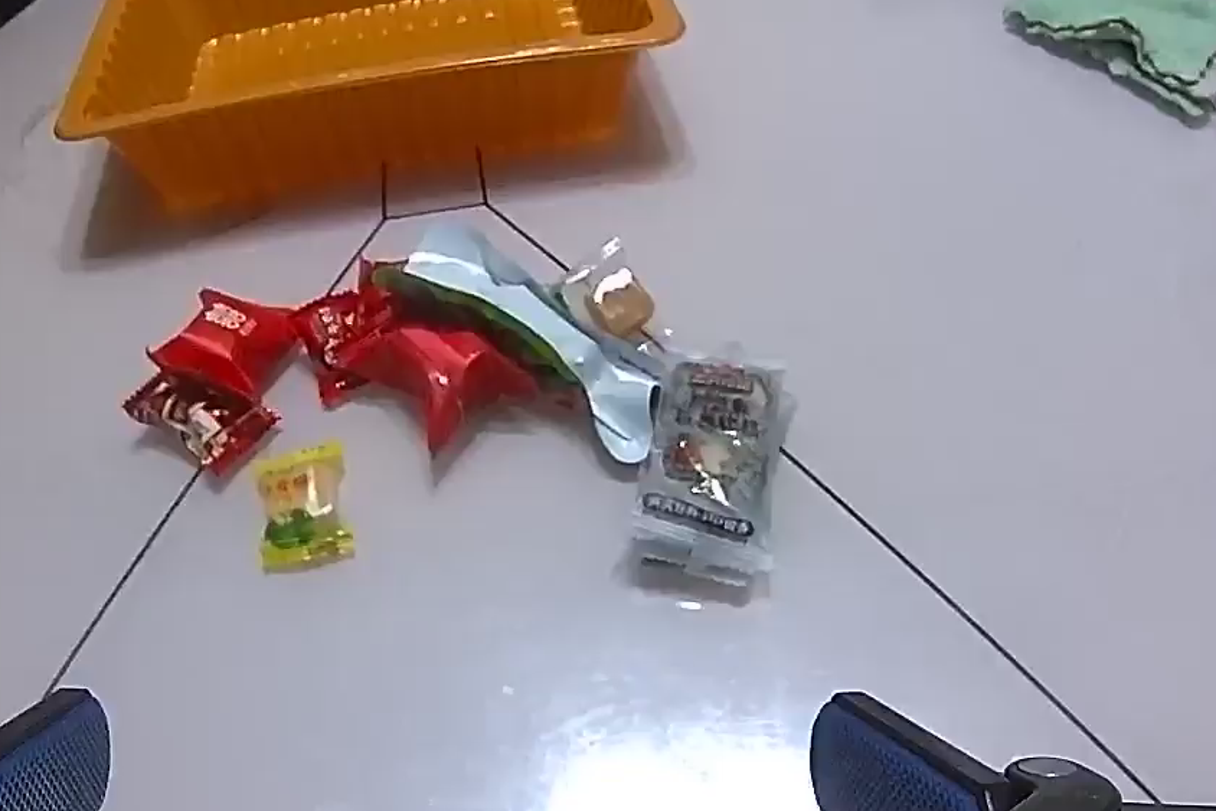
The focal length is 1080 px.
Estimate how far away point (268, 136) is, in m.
0.464
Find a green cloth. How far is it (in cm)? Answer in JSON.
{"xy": [1134, 30], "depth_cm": 45.2}
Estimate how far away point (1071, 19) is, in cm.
48.3
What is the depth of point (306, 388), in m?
0.416
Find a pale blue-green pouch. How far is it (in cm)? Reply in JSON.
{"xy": [536, 326], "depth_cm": 36.9}
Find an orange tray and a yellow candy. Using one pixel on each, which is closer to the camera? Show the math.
Orange tray: pixel (370, 38), depth ≈ 57.4 cm
Yellow candy: pixel (301, 509), depth ≈ 36.1 cm
Compare the depths: 36.1 < 57.4
Closer: yellow candy
